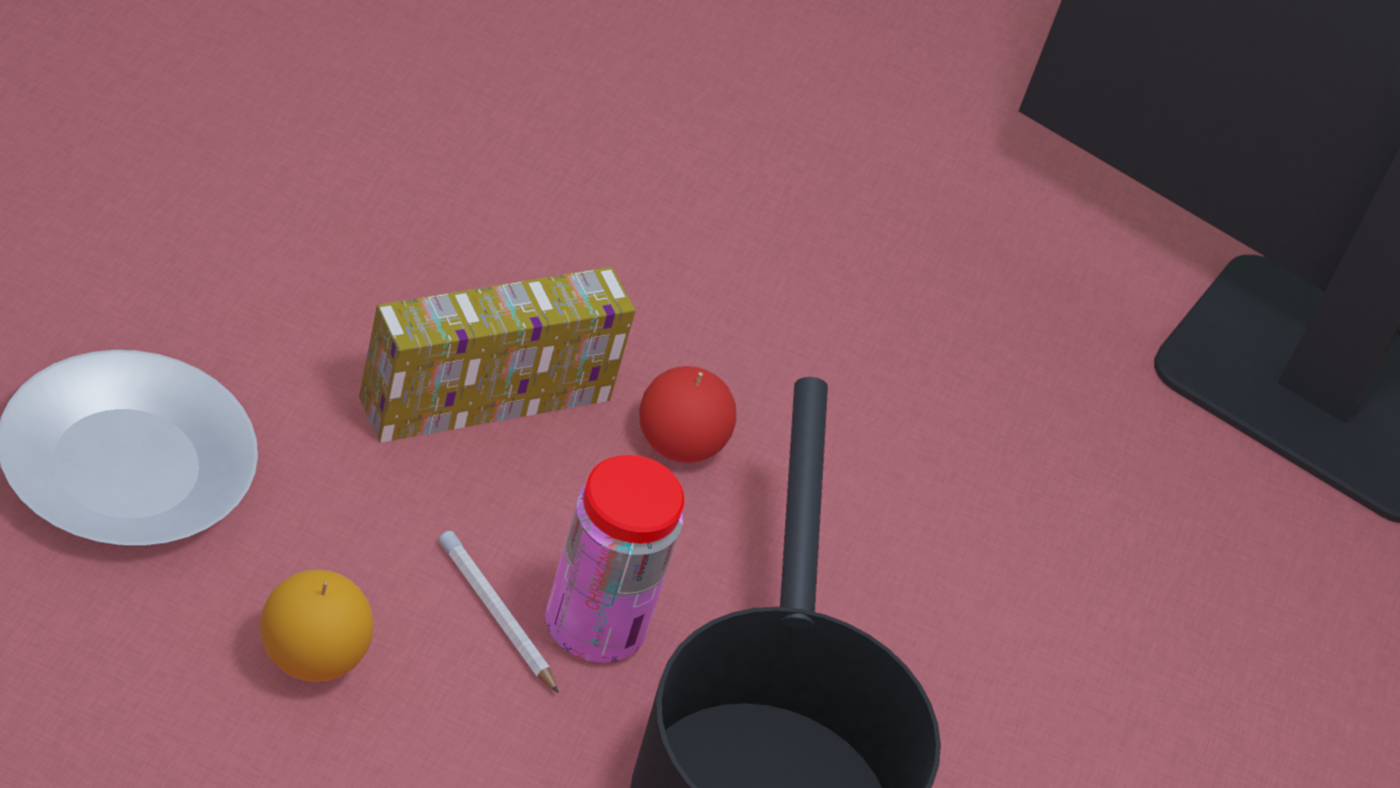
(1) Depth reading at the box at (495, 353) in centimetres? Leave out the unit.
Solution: 196
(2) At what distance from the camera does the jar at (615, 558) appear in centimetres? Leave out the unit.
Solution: 182
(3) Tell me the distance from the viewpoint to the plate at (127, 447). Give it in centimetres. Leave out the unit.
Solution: 193
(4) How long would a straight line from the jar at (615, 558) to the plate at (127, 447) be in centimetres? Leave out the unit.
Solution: 34
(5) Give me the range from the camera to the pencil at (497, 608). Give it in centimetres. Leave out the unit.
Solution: 190
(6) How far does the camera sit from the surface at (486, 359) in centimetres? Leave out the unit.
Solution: 196
